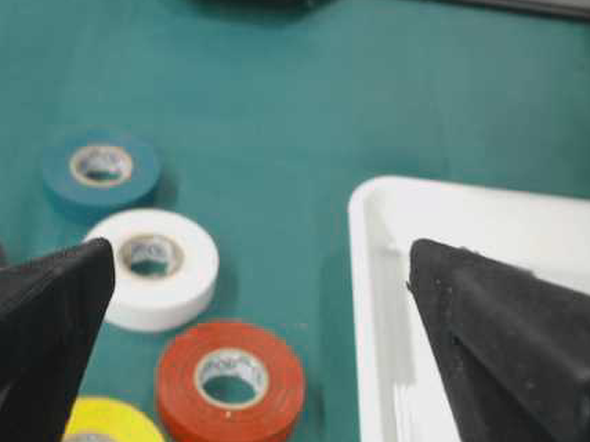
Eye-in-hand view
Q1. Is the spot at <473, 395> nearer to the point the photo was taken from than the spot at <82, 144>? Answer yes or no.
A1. yes

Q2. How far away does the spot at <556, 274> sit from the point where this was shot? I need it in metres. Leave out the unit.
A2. 0.544

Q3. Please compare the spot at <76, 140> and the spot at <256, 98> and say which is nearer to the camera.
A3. spot at <76, 140>

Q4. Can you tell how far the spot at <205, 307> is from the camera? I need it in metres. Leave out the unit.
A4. 0.482

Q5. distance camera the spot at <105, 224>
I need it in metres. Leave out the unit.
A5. 0.481

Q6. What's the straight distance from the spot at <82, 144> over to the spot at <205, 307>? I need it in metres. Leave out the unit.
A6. 0.135

